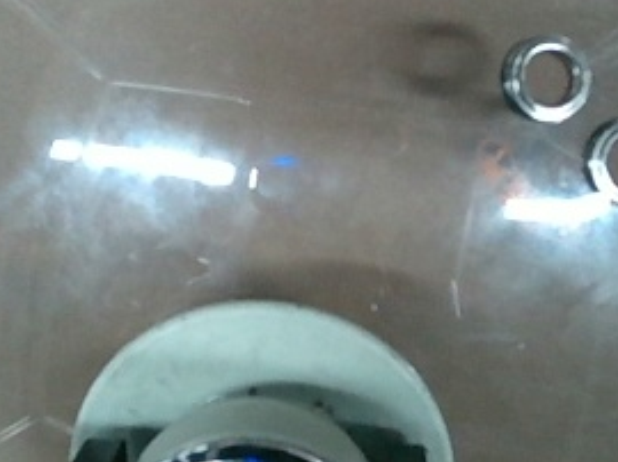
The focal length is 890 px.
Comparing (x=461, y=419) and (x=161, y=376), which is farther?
(x=461, y=419)

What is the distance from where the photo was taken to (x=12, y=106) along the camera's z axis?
0.18m

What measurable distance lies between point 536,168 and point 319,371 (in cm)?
6.0

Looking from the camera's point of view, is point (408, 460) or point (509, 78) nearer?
point (408, 460)

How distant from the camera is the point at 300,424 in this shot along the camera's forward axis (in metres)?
0.15

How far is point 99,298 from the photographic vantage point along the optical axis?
7.50 inches

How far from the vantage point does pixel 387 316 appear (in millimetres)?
186

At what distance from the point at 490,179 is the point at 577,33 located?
3.4 cm

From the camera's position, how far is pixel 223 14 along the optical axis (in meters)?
0.17

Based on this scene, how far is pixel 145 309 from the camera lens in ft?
0.63

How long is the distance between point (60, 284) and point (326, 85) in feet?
0.23

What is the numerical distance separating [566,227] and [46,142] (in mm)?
107

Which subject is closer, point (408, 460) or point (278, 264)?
point (408, 460)

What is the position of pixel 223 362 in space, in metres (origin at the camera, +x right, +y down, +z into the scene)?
(-0.016, 0.024, 0.163)

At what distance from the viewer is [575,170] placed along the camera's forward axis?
0.18m

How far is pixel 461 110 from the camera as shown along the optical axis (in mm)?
177

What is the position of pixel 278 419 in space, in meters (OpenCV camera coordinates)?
(-0.005, 0.031, 0.147)

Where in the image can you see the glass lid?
(259, 85)
